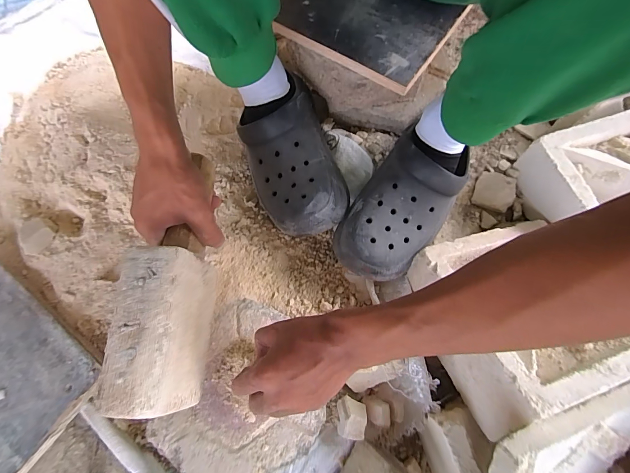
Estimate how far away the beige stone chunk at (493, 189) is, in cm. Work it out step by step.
Edge pixels: (474, 185), (515, 198)
True size ≈ 6.5 cm
Apparent size = sqrt((515 - 474)^2 + (198 - 185)^2) = 43 px
Focal length ≈ 320 px
Distance from the camera = focal length * true size / apparent size = 320 * 6.5 / 43 = 48.4 cm
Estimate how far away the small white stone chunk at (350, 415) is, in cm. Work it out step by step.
Edge pixels: (348, 395), (349, 439)
True size ≈ 5.4 cm
Apparent size = sqrt((349 - 348)^2 + (439 - 395)^2) = 44 px
Distance from the camera = focal length * true size / apparent size = 320 * 5.4 / 44 = 39.3 cm
